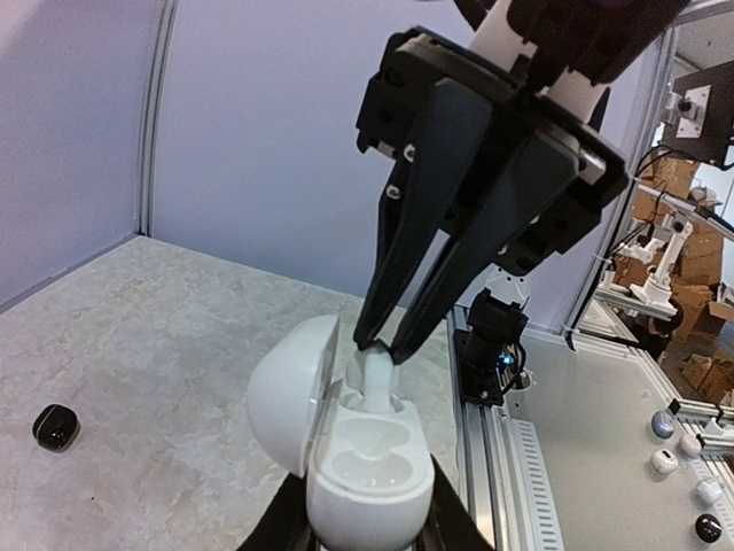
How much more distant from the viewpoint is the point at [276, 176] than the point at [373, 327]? 66.7 cm
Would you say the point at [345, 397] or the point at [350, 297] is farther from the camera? the point at [350, 297]
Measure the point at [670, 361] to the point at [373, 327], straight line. 368.2 cm
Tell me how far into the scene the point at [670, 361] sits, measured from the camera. 257.2 cm
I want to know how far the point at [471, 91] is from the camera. 10.6 cm
